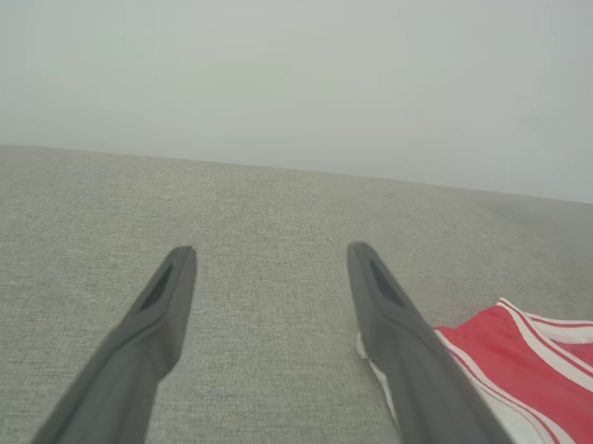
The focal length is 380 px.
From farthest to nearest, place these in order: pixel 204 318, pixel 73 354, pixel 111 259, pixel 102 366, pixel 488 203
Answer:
pixel 488 203
pixel 111 259
pixel 204 318
pixel 73 354
pixel 102 366

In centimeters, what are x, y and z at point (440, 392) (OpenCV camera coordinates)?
(2.4, 2.8, 6.3)

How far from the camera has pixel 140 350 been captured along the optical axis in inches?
2.81

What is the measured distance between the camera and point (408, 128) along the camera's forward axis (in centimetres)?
64.3

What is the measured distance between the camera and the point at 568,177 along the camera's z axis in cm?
73.7

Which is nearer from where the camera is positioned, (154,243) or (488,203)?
(154,243)

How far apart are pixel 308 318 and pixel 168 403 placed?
0.327 feet

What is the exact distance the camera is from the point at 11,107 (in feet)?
1.802

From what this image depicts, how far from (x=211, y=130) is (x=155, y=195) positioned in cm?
28.0

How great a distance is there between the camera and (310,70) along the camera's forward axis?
0.573 m

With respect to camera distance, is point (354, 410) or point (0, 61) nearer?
point (354, 410)

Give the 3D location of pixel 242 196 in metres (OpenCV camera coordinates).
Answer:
(-0.054, -0.025, 0.379)

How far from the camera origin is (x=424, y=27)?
55.8 centimetres

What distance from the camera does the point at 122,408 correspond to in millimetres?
63

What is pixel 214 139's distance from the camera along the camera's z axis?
0.613m

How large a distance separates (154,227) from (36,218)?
9.2 cm

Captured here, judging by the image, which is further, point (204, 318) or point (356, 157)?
point (356, 157)

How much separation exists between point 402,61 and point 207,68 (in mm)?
291

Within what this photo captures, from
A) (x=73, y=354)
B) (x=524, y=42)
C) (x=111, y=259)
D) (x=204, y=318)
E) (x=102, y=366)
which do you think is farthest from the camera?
(x=524, y=42)

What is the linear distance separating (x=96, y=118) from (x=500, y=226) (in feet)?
1.882

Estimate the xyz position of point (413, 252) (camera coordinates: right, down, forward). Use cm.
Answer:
(10.3, 2.7, 33.7)

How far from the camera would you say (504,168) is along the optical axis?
708 mm
